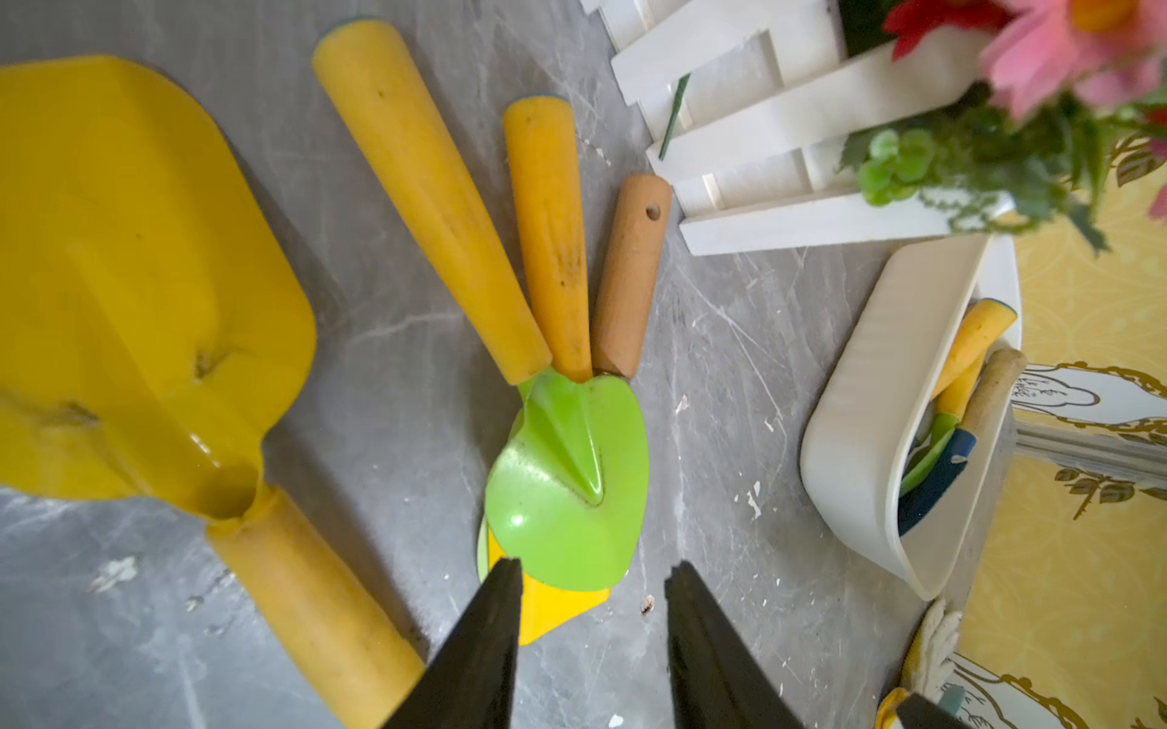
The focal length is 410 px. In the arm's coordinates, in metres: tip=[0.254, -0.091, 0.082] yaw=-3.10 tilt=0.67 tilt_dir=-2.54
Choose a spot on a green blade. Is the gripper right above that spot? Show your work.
Green blade: pixel (569, 485)
Going straight down, the gripper lands at: (503, 499)
Offset right in the image ≈ 0.023 m
Offset up in the image ≈ 0.000 m
Image right, in the arm's axes = (cos(yaw), sin(yaw)) = (cos(-3.10), sin(-3.10)) = (-0.999, -0.042)
Image up, in the arm's axes = (-sin(yaw), cos(yaw)) = (0.042, -0.999)
Move = offset right * image right + offset up * image up = 0.023 * (-0.999, -0.042) + 0.000 * (0.042, -0.999) = (-0.023, -0.001) m
New position = tip + move = (0.254, -0.091) + (-0.023, -0.001) = (0.231, -0.092) m
Distance to move = sqrt((-0.023)^2 + (-0.001)^2) = 0.023 m
Lined up (within 0.02 m)? 0.023 >= 0.02, so no
